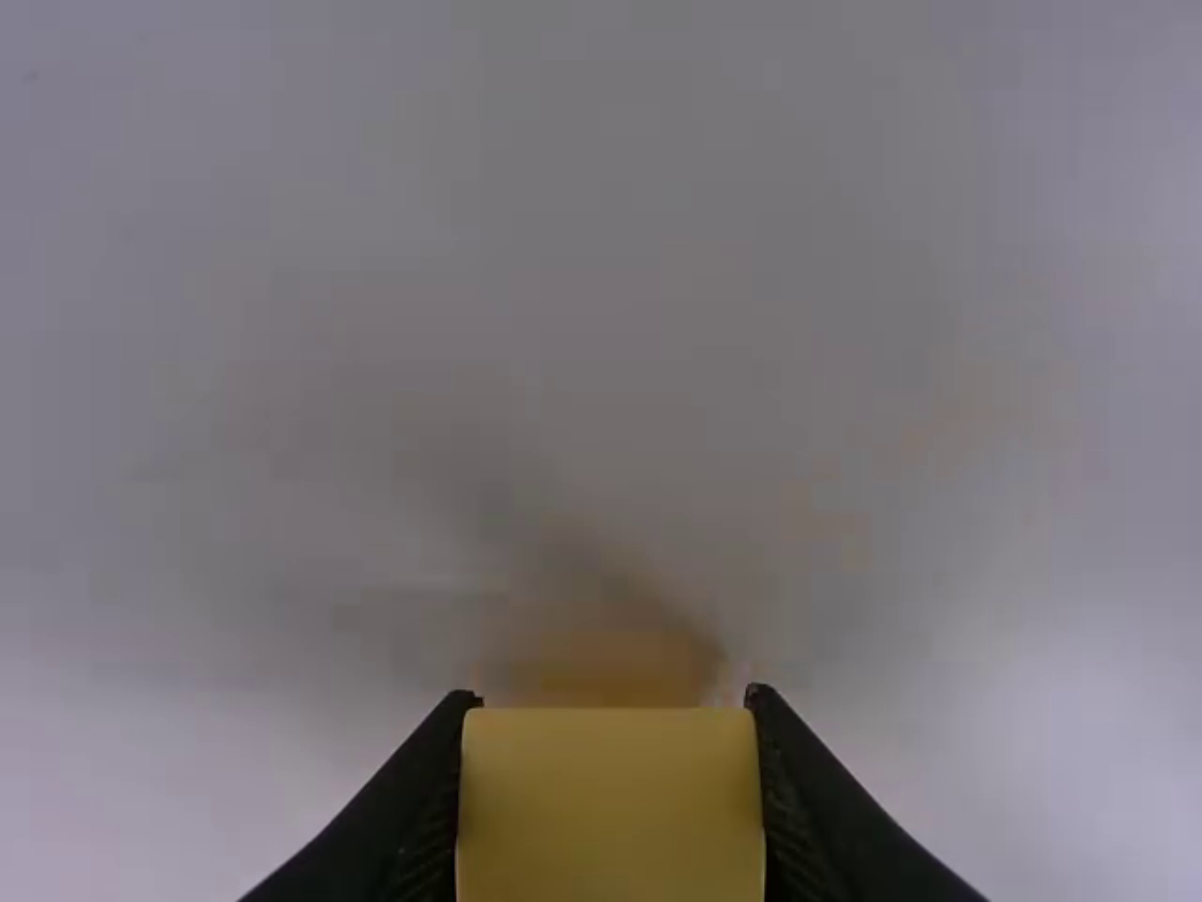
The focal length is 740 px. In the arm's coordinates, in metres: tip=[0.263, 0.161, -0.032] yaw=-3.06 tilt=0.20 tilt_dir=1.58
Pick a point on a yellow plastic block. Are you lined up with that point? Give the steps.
Yellow plastic block: pixel (609, 810)
Where the gripper would land: (608, 729)
Offset right in the image ≈ 0.001 m
Offset up in the image ≈ 0.007 m (as if seen from straight overhead; perspective puts the point's pixel below the landing spot)
Image right, in the arm's axes = (cos(yaw), sin(yaw)) = (cos(-3.06), sin(-3.06)) = (-0.997, -0.082)
Image up, in the arm's axes = (-sin(yaw), cos(yaw)) = (0.082, -0.997)
Move = offset right × image right + offset up × image up = 0.001 × (-0.997, -0.082) + 0.007 × (0.082, -0.997) = (0.000, -0.007) m
Target = tip + move = (0.263, 0.161) + (0.000, -0.007) = (0.263, 0.154) m
Distance to move = √(0.000² + (-0.007)²) = 0.007 m
Lined up (within 0.02 m)? 0.007 < 0.02, so yes
